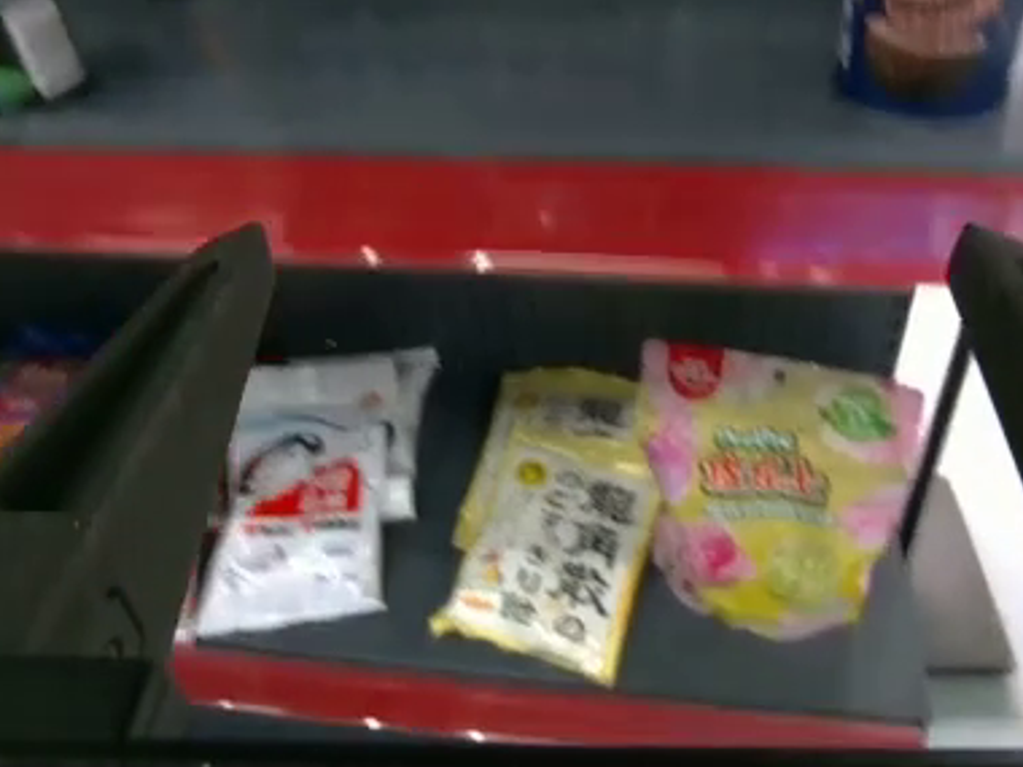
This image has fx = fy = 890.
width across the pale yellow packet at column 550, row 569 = 12.1 cm
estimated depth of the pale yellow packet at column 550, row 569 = 64.4 cm
